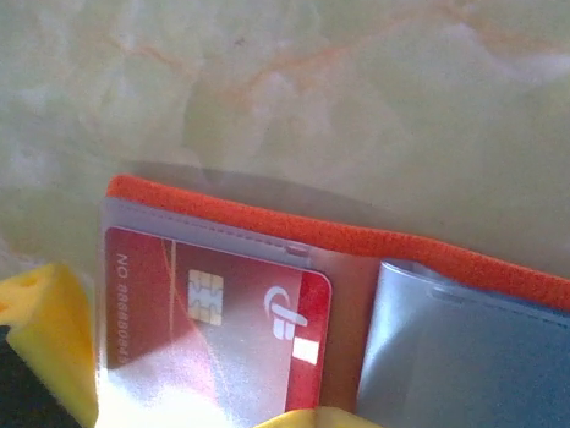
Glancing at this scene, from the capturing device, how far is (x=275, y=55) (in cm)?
9.5

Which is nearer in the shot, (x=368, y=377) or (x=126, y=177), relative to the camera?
(x=368, y=377)

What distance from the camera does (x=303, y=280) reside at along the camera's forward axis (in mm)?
94

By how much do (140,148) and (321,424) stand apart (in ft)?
0.247

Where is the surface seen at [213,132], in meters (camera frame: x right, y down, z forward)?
(-0.015, -0.017, 0.105)

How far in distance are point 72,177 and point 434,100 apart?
9.5cm

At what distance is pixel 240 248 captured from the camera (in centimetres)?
9.9

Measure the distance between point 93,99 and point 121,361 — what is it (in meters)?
0.067

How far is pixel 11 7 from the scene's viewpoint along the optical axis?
13.0 centimetres

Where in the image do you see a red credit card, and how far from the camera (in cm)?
(218, 312), 10.5 cm

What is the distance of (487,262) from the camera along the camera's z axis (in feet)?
0.257

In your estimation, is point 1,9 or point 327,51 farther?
point 1,9

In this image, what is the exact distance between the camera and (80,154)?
0.126 meters

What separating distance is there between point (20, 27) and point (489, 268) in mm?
129

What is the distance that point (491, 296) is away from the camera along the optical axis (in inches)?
3.05

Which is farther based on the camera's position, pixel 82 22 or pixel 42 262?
pixel 42 262

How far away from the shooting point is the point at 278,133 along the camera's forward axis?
98 mm

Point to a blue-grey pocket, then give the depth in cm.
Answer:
[524,380], 7.7 cm

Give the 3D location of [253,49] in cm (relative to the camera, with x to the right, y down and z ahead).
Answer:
(-0.6, -3.3, 9.8)
